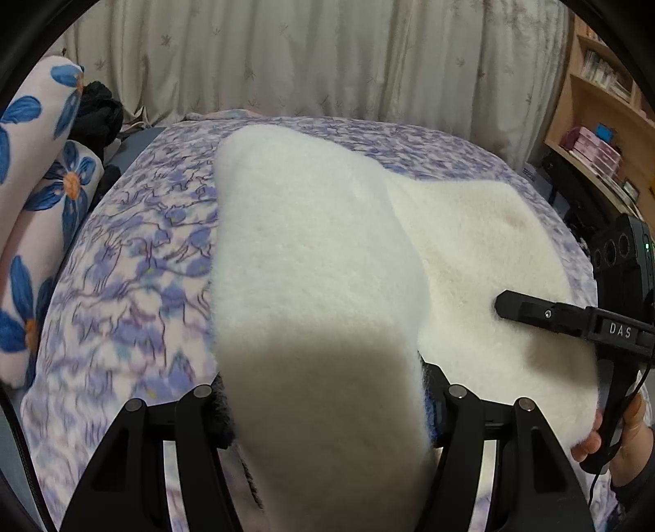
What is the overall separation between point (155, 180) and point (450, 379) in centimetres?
63.9

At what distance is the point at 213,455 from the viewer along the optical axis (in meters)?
0.051

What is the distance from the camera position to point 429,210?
185mm

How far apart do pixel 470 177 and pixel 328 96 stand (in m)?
0.678

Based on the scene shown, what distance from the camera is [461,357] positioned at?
0.127 meters

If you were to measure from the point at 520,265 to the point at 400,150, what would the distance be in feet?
2.117

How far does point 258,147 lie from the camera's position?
0.164m

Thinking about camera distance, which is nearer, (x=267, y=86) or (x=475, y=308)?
(x=475, y=308)

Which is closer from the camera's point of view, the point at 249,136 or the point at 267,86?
the point at 249,136

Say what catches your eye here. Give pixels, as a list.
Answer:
- white fluffy garment (307,228)
- wooden shelf (593,122)
- pale curtain (327,53)

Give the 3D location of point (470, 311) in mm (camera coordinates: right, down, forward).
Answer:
(95, 22, 145)

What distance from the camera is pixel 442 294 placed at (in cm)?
14.8

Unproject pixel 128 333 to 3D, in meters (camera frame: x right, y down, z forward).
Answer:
(-0.264, 0.075, 0.256)

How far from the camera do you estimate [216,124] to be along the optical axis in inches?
27.53

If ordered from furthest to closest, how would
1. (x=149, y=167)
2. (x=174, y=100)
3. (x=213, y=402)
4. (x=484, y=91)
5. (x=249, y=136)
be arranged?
(x=484, y=91)
(x=174, y=100)
(x=149, y=167)
(x=249, y=136)
(x=213, y=402)

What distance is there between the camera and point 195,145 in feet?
1.902

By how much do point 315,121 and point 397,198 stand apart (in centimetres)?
81.4

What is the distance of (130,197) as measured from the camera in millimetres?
409
